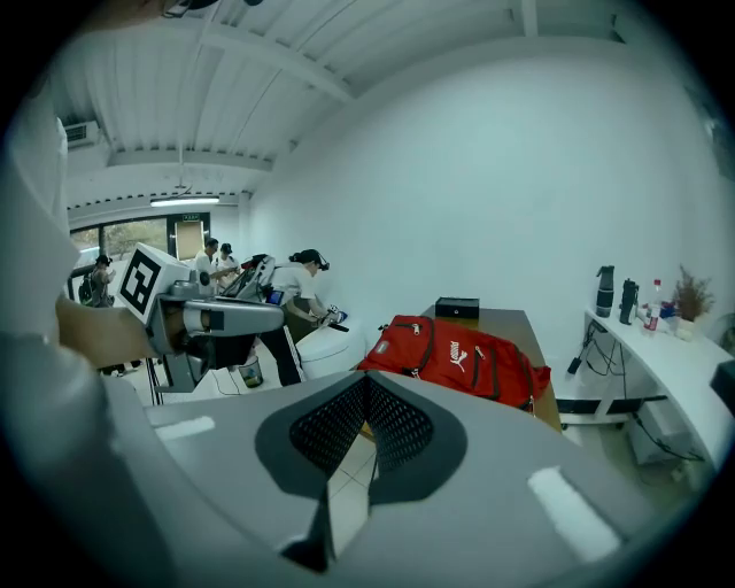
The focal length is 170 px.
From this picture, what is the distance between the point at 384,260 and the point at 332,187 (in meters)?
0.945

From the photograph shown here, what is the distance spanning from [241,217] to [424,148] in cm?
394.2

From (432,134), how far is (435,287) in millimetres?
1080

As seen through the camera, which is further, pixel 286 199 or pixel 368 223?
pixel 286 199

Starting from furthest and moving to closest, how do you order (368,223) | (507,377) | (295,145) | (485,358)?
(295,145) → (368,223) → (485,358) → (507,377)

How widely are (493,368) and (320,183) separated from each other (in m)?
2.058

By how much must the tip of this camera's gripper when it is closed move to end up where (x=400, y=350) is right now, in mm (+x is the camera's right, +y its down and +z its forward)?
(93, 107, 337)

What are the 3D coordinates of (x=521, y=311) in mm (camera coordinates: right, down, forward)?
(886, 121, 802)

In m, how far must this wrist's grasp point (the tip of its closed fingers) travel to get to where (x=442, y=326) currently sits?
0.462

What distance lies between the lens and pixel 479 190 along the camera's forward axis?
85.3cm

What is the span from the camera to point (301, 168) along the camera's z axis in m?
1.846

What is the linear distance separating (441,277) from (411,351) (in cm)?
81.3

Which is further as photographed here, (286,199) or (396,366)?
(286,199)

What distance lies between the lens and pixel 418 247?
3.844 feet

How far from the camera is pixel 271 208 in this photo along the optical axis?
8.150 ft

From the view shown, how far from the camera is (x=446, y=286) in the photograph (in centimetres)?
110.0

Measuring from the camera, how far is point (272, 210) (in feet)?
8.068

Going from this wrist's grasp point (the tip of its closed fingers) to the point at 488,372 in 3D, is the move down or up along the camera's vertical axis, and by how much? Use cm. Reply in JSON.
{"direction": "down", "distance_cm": 17.3}

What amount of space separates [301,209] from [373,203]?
1.112m

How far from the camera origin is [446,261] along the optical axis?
107.1 centimetres

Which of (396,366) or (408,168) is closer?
(396,366)

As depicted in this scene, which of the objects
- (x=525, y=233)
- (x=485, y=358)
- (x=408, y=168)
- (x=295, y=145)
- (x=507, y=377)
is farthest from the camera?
(x=295, y=145)

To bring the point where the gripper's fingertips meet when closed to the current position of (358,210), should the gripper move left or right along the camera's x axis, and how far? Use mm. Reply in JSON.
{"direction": "left", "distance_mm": 70}

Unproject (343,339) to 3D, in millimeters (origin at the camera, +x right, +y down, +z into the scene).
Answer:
(-190, 390, 1354)

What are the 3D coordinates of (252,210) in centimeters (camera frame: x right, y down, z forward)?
(-244.7, -169.6, 309.2)

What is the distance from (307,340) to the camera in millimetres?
1397

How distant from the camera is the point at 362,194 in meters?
1.372
